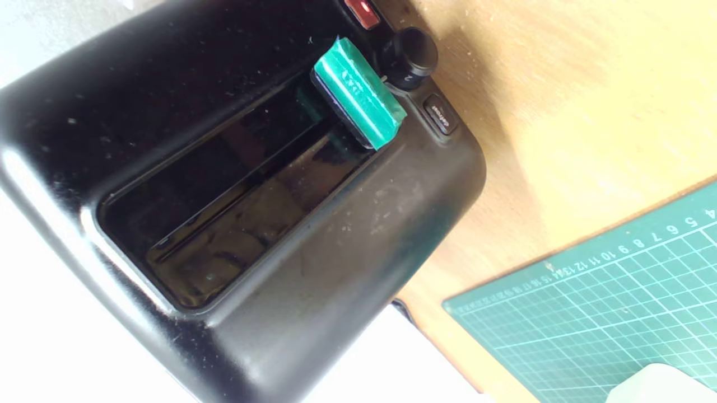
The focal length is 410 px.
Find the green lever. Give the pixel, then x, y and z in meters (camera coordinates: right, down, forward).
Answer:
(360, 99), at (0.007, -0.056, 0.210)

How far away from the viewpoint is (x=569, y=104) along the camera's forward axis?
0.246 m

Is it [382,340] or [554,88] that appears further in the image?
[382,340]

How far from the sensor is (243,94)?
20.4 cm

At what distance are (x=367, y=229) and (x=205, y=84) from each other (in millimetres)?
106

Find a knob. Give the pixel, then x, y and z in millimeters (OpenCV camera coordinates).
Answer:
(411, 56), at (37, -87, 235)

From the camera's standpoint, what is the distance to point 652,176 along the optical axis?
0.236 m

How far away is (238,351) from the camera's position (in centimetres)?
18.2

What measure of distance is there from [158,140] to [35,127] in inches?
1.82

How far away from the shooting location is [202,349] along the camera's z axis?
177 mm

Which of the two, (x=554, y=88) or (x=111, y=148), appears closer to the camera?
(x=111, y=148)

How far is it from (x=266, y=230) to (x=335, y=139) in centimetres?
6.4

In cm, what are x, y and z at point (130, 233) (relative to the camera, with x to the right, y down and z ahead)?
(-8.8, 0.9, 17.1)

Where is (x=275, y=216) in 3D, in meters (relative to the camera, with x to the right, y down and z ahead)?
(-0.033, 0.002, 0.197)

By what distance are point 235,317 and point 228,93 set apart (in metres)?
0.105

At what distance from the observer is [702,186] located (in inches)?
8.71

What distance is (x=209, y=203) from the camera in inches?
7.33

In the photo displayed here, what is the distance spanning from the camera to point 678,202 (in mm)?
233

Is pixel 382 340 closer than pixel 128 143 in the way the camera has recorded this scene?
No
